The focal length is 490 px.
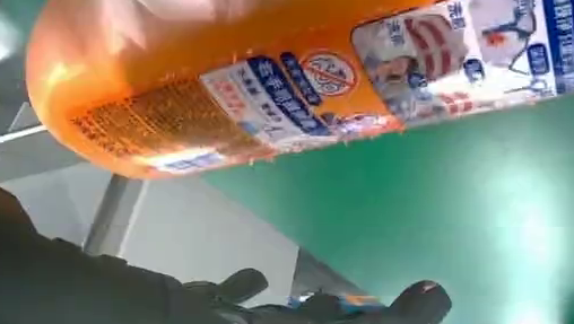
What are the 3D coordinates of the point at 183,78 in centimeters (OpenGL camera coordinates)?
(-2.9, 2.3, -14.2)

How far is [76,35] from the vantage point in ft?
0.495

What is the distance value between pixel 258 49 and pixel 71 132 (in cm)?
8.0

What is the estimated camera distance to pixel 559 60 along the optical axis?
4.36 inches

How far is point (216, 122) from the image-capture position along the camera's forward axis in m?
0.151

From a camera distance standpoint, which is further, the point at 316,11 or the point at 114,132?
the point at 114,132

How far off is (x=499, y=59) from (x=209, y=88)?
0.254 feet

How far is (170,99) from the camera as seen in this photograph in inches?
5.85

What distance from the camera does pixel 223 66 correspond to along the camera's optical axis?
13.5cm

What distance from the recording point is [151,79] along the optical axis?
146mm

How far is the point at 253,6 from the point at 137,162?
0.081 metres

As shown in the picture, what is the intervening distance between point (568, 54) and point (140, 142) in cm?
12.9

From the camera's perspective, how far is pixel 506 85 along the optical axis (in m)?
0.120

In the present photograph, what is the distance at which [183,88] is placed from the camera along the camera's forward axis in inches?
5.68

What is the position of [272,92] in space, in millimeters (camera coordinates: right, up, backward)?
(-4, 19, -137)
